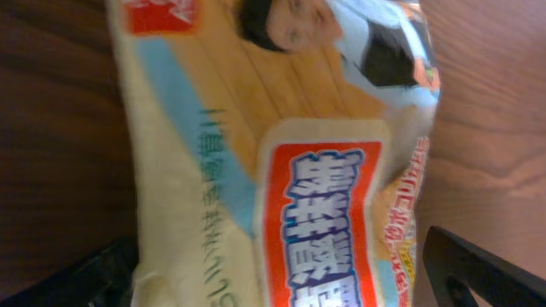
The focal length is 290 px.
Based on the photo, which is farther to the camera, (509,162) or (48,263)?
(509,162)

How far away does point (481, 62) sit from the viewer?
21.8 cm

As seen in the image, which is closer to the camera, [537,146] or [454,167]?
[454,167]

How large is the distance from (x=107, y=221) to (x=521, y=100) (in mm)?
333

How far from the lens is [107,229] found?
3.72 inches

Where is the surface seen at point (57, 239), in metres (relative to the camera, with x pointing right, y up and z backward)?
(-0.067, -0.027, -0.088)

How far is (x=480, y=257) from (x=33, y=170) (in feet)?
0.411

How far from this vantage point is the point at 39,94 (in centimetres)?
8.4

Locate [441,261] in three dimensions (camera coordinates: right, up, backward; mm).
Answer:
(50, -32, -84)

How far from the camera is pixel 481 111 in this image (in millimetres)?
220

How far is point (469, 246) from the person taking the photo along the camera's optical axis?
2.99 inches

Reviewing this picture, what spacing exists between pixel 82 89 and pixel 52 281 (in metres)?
0.056

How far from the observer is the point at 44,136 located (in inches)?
3.34

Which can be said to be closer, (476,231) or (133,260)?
(133,260)

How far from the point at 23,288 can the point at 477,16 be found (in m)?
0.298

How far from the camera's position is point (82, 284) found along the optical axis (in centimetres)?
6.9

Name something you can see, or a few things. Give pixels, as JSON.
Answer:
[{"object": "snack packet", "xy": [256, 128]}]

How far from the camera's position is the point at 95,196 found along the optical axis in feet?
0.303
